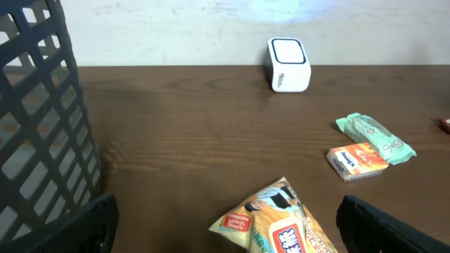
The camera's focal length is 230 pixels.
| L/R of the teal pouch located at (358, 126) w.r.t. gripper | Right. |
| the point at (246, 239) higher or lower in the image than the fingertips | Lower. |
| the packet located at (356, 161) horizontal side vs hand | Right. |
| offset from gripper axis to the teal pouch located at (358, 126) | 23.9 cm right, 10.7 cm down. |
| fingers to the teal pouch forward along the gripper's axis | 30.0 cm. |
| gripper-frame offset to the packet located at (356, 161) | 20.1 cm right, 13.1 cm down, 22.1 cm forward. |
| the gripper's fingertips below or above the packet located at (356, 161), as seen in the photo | Below. |
